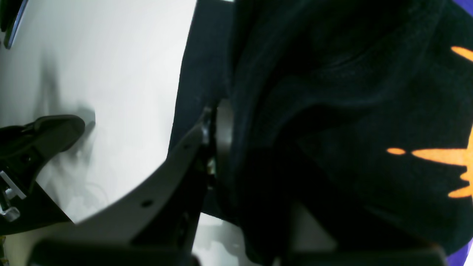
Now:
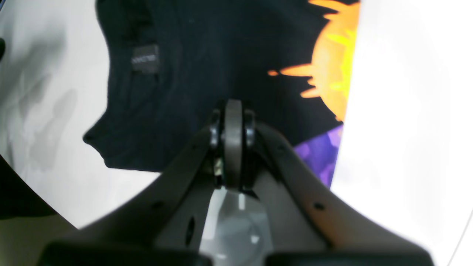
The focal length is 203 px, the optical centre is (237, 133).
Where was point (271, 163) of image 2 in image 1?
on the gripper
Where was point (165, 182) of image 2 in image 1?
on the gripper
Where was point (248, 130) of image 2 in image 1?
moved
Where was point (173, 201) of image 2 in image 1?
on the gripper
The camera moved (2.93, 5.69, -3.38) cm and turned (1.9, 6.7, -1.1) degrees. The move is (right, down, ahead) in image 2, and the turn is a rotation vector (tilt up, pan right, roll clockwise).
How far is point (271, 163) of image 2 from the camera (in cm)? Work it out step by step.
Match in image 1: it moves with the camera, so can't triangulate
Depth ≈ 7.7 cm
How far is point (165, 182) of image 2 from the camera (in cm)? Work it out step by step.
Match in image 1: it moves with the camera, so can't triangulate
Depth ≈ 6.7 cm
